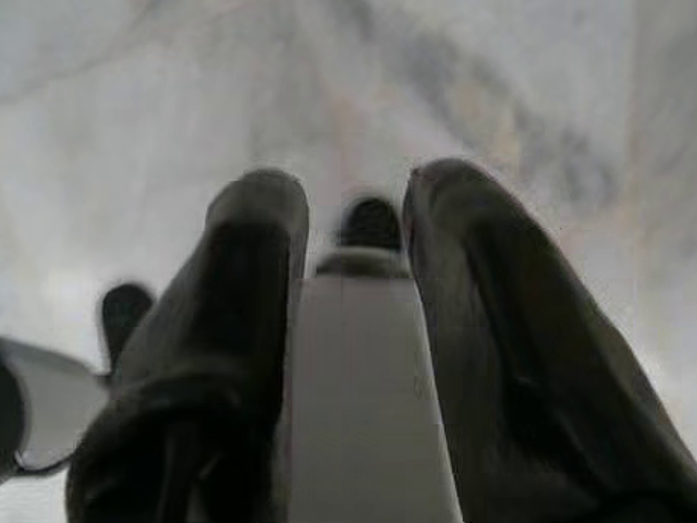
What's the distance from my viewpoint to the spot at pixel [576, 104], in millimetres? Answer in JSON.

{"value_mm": 609}

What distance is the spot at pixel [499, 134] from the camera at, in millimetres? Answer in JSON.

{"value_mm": 617}

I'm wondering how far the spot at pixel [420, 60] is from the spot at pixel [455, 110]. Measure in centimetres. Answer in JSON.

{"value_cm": 6.2}

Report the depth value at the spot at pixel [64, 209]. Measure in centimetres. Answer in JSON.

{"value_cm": 65.6}

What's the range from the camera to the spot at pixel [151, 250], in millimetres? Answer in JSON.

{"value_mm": 657}

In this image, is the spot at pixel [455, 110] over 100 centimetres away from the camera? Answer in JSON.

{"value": false}

